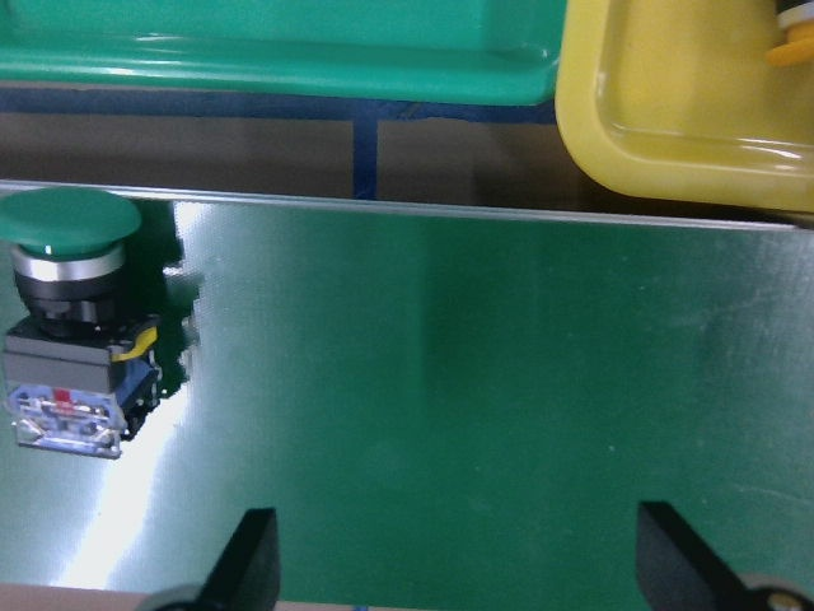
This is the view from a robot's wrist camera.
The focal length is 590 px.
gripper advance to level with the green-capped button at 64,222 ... 0.015 m
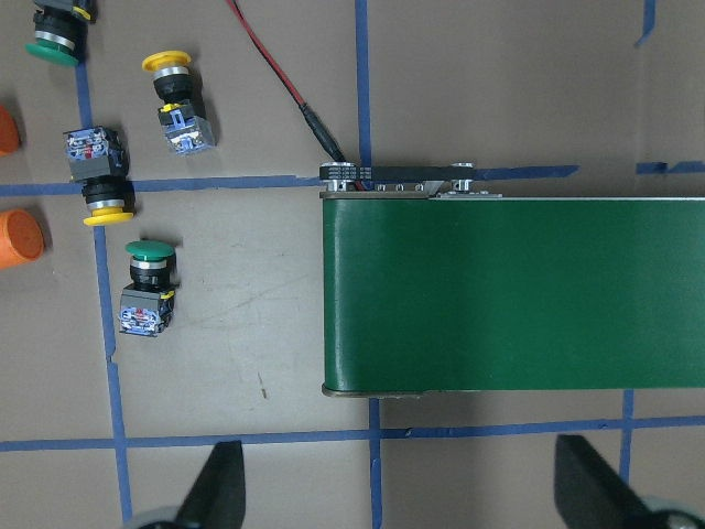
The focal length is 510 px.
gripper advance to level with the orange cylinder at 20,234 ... 0.270 m
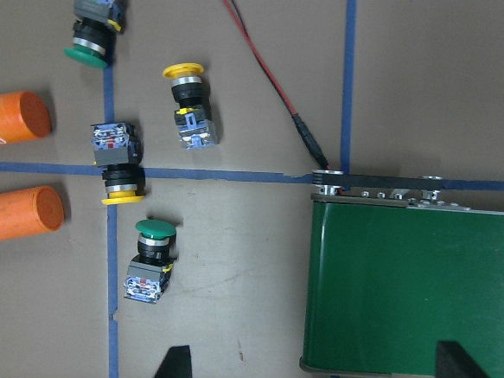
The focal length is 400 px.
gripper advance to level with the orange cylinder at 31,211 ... 0.215 m
